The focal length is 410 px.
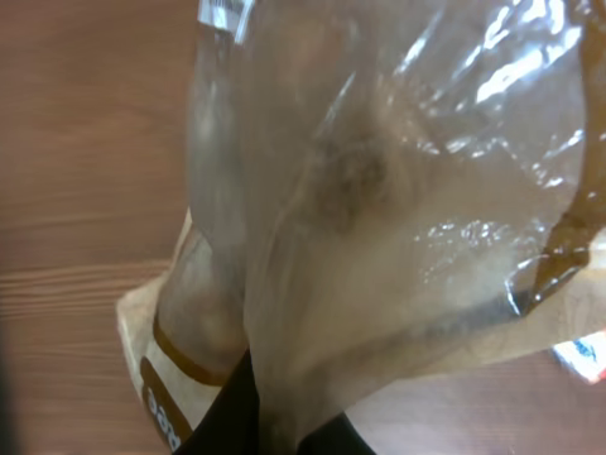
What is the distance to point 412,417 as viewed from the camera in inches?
12.54

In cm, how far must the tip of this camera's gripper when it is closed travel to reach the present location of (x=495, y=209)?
24.8

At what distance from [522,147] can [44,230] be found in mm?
391

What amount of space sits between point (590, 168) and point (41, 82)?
43.8 cm

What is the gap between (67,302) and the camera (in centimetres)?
34.8

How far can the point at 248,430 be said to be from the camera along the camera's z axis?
0.060 metres

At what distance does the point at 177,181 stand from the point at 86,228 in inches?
3.67

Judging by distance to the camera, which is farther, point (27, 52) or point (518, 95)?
point (27, 52)

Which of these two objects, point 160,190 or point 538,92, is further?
point 160,190

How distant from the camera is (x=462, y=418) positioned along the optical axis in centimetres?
31.4

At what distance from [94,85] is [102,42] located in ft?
0.122

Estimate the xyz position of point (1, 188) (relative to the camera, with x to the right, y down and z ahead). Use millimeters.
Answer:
(-274, -35, 353)

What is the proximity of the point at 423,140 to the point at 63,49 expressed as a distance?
312 millimetres

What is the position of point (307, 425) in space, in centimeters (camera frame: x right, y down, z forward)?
(0.1, 3.0, 6.2)

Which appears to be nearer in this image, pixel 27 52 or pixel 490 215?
pixel 490 215

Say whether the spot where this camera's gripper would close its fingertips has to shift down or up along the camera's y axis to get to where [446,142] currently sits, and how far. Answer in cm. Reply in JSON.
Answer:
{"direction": "up", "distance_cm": 9.5}

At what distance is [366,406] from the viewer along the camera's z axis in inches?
12.69

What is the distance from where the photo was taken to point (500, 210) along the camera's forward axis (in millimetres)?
293

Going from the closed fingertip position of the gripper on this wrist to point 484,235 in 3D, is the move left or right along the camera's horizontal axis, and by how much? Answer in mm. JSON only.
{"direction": "right", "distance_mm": 131}

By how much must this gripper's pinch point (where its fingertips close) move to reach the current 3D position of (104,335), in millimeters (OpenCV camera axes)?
(-166, 60, 250)

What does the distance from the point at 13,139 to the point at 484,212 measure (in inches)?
15.62

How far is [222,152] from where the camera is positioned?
0.317 meters

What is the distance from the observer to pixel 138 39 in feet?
1.099

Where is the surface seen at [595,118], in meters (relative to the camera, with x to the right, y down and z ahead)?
(0.197, -0.074, 0.288)

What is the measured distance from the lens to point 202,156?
32.6cm
